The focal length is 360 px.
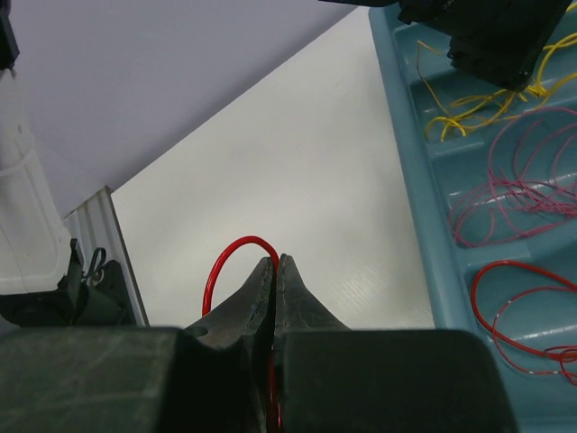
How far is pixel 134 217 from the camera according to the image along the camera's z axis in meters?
0.564

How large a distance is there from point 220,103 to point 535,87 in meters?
0.489

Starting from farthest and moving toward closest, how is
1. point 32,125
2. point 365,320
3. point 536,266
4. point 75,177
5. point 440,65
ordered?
point 75,177 > point 32,125 > point 440,65 > point 365,320 > point 536,266

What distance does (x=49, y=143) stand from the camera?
1.838ft

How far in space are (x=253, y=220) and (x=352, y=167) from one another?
142 millimetres

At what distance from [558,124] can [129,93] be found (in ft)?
1.885

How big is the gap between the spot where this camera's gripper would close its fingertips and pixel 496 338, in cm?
21.5

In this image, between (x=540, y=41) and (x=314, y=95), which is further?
(x=314, y=95)

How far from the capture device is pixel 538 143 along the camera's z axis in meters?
0.316

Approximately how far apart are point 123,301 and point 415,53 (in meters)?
0.508

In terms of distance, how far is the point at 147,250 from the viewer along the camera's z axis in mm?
509

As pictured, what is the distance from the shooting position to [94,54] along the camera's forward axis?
51.8cm

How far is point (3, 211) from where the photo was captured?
27.8 cm

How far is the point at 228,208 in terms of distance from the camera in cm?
49.0

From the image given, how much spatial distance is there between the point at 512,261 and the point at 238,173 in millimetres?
370

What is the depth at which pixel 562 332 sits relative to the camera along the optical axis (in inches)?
10.10

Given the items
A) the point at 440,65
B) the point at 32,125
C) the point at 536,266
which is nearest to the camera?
the point at 536,266

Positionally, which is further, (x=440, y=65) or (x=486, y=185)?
(x=440, y=65)

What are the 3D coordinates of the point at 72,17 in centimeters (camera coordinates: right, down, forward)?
(-29.7, -27.5, 48.0)

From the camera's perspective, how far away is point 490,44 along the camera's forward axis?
0.904ft

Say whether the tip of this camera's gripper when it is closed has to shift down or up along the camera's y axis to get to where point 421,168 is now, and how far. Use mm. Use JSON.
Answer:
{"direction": "up", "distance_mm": 61}

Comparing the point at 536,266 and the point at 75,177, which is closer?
the point at 536,266

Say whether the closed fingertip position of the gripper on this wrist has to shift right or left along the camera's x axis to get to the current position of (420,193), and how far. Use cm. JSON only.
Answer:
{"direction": "right", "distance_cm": 10.7}

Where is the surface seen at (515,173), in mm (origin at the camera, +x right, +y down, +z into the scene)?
(212, -43, 332)

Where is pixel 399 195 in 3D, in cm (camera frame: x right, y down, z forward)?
(12.2, -2.6, 39.6)

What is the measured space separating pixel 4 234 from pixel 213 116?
408 mm

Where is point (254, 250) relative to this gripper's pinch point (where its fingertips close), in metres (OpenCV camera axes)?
(-0.038, 0.019, 0.284)
